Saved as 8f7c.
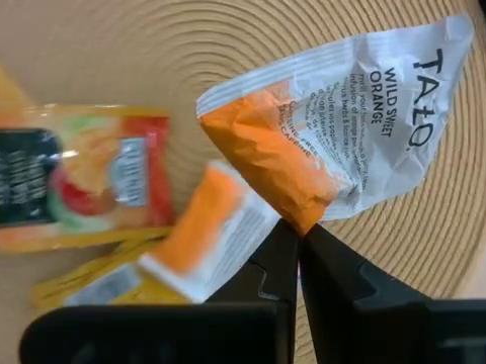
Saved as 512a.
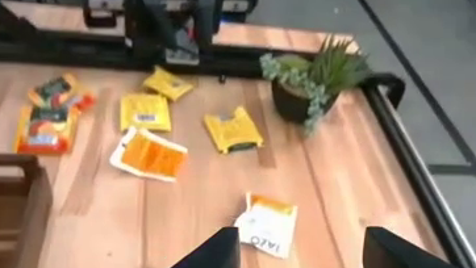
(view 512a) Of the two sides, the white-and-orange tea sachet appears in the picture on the left.
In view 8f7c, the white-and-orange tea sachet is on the right.
